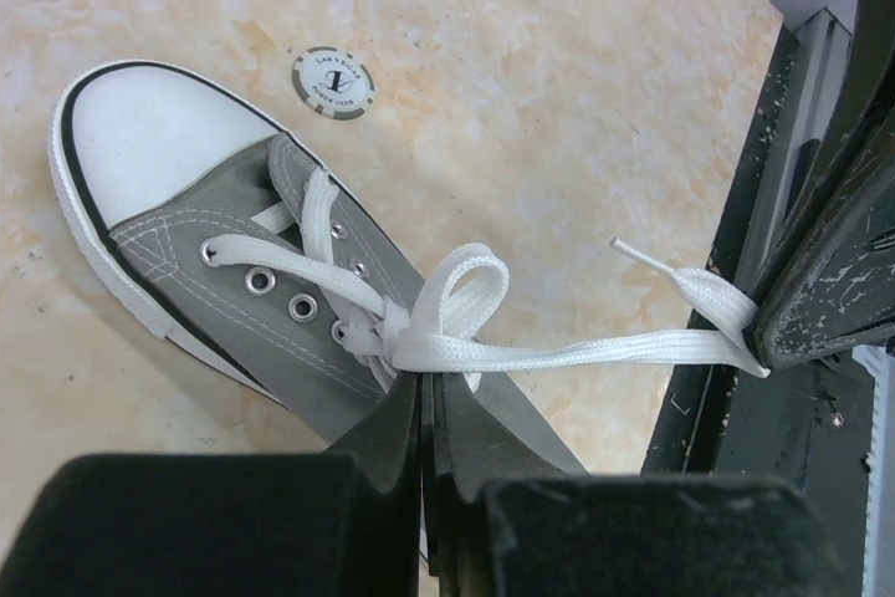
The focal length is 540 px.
(1) Does the shoe seen at (234,245) come after or before the image centre in a left-to-right scan?
Solution: before
(2) Suppose the picture is rotated 270 degrees clockwise. Is the shoe seen at (234,245) then in the top or bottom half?
Solution: bottom
(3) Would a stick that only spans the distance from the camera to the shoe seen at (234,245) be long enough to touch the round token seen at (332,81) from the camera?
Solution: no
